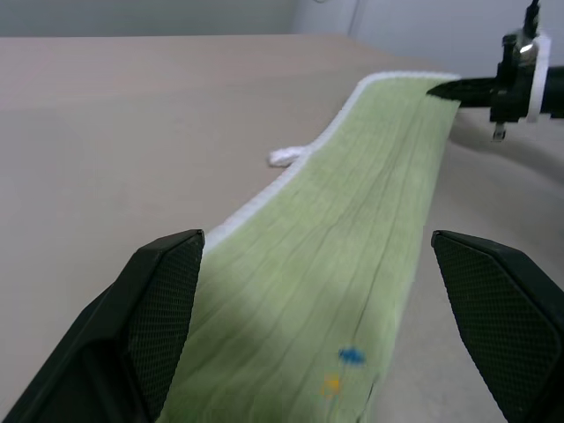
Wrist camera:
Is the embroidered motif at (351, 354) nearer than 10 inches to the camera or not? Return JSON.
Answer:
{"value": true}
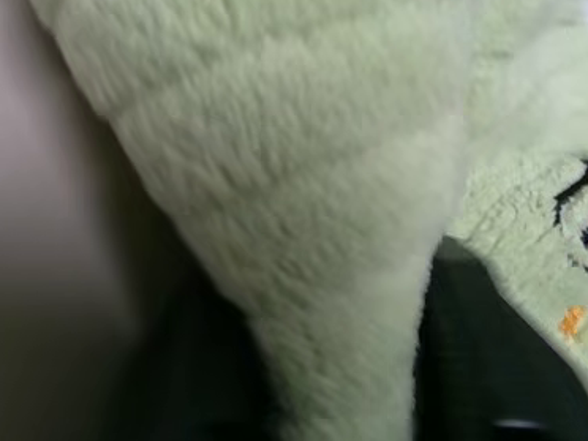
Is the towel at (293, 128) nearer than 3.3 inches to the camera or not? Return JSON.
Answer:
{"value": true}
